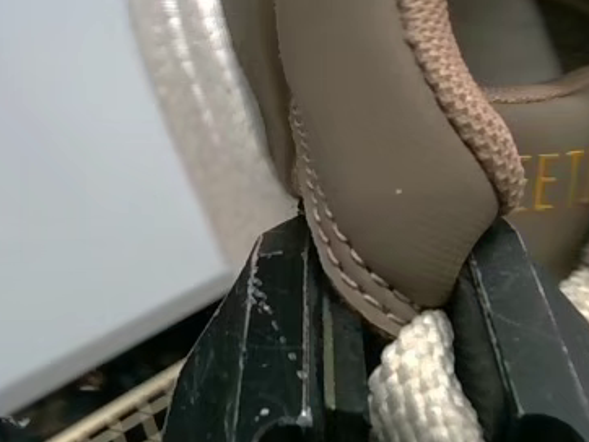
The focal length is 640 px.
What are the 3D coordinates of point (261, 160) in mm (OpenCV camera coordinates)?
(-5, -10, 100)

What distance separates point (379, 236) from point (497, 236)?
1.4 centimetres

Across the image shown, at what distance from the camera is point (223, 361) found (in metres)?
0.06

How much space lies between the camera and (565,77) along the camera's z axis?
9.3 centimetres

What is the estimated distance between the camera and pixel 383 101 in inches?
2.54

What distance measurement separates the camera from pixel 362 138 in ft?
0.22

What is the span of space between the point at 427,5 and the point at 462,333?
3.4cm

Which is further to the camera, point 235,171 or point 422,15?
point 235,171

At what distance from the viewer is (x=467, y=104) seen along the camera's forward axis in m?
0.06

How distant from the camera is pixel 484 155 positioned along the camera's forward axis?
63 millimetres

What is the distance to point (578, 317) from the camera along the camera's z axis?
0.06 meters

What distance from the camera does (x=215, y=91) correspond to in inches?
4.15

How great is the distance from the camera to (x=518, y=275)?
6.6 cm

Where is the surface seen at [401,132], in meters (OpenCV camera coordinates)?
(0.011, -0.009, 0.064)

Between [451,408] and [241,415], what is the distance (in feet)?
0.07

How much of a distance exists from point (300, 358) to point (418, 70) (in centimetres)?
3.0

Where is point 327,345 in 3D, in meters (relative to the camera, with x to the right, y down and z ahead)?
(0.004, 0.013, 0.066)

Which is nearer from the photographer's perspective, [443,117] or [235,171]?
[443,117]
